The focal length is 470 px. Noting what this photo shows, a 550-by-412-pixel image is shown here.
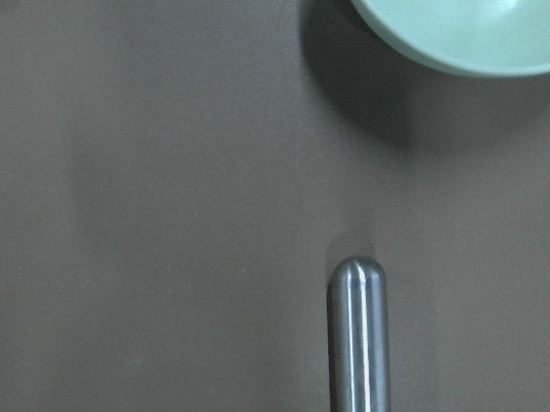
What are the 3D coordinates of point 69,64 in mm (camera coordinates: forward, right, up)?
(227, -99, 68)

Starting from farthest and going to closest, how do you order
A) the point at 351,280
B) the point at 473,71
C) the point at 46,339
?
the point at 46,339, the point at 351,280, the point at 473,71

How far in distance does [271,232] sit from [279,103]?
63 mm

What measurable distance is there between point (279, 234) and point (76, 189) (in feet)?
0.332

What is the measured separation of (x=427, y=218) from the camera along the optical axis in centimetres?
22.8

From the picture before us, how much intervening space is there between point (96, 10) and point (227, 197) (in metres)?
0.110

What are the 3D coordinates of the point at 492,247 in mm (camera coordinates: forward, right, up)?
(229, 105, -20)

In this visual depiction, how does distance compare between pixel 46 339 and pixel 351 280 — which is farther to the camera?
pixel 46 339

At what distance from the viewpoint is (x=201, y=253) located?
9.03 inches

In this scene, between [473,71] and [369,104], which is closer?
[473,71]

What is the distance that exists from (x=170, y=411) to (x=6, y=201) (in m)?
0.131

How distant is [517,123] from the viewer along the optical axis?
227 mm

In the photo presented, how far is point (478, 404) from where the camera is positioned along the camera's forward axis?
23.1 centimetres

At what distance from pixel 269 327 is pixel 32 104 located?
158mm

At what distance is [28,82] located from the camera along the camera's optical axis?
0.746 ft

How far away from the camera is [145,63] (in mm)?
227

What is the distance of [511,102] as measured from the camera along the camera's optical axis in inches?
8.92

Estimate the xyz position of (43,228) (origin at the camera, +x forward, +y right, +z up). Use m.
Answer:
(0.230, -0.113, -0.011)

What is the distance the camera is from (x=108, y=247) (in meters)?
0.230

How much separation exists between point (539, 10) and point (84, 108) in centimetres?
21.5

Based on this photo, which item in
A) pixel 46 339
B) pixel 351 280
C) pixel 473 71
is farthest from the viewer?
pixel 46 339

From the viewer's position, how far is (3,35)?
0.227 m

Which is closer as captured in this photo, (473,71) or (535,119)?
(473,71)
